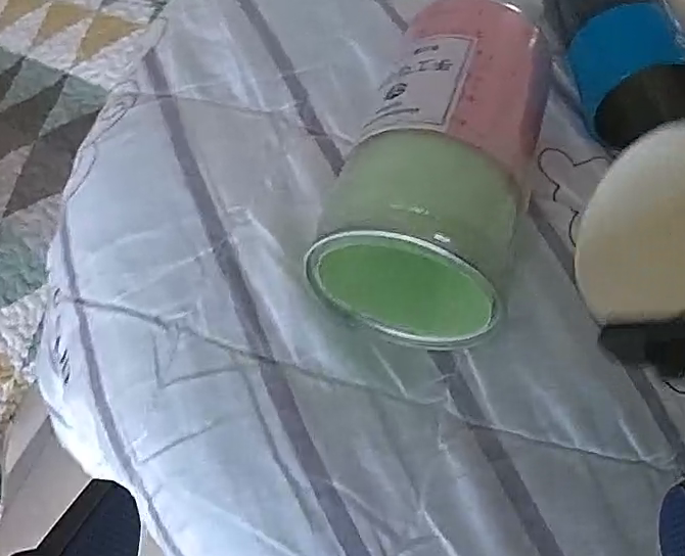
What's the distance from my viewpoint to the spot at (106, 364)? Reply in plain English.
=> I'd say 229 millimetres.
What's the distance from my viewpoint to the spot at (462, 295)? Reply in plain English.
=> I'd say 191 millimetres.
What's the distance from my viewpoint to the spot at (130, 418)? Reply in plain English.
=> I'd say 219 millimetres.
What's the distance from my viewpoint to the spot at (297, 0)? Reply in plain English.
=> I'd say 320 millimetres.
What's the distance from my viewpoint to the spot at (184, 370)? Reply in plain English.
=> I'd say 221 millimetres.
